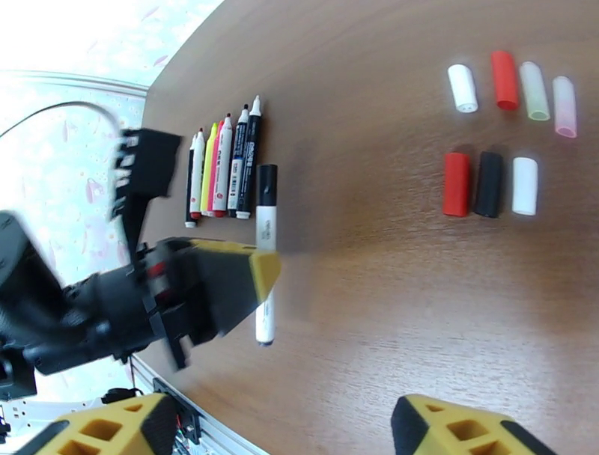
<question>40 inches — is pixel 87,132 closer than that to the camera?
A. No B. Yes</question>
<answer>B</answer>
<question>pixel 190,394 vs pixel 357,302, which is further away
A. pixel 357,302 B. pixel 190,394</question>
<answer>B</answer>
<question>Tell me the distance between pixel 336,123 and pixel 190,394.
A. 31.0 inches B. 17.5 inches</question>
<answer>B</answer>
